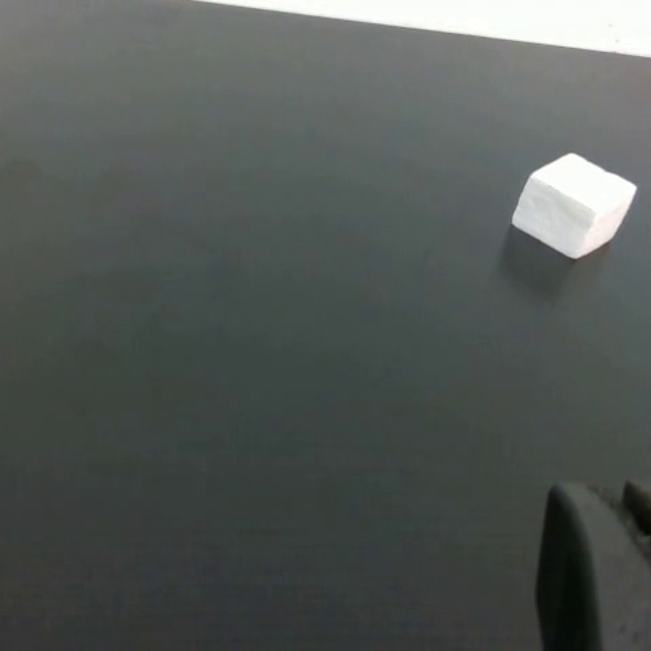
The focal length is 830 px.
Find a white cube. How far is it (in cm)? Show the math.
Pixel: (573, 204)
Opposite edges: (525, 182), (618, 229)
Size in pixels = √((618 − 525)² + (229 − 182)²) = 104 px
Real size ≈ 4.8 cm
Depth = focal length × real size / size in pixels = 830 × 4.8 / 104 = 38.3 cm
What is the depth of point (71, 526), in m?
0.224
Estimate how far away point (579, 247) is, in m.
0.365
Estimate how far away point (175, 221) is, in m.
0.347
